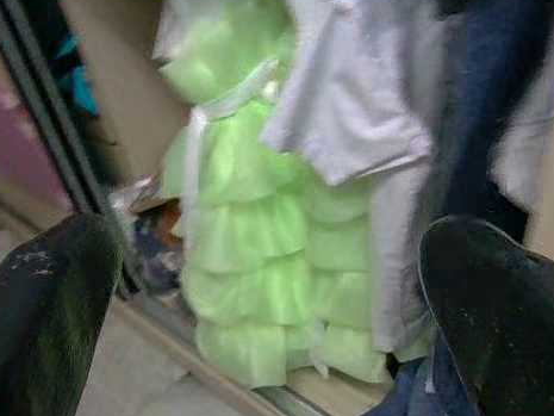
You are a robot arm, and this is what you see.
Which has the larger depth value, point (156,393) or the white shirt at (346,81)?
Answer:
point (156,393)
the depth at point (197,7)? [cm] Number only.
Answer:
61.5
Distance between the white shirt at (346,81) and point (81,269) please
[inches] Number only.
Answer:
15.1
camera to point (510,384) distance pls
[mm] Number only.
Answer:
74
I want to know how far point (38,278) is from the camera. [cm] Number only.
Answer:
6.6
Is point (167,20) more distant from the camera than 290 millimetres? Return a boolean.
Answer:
true
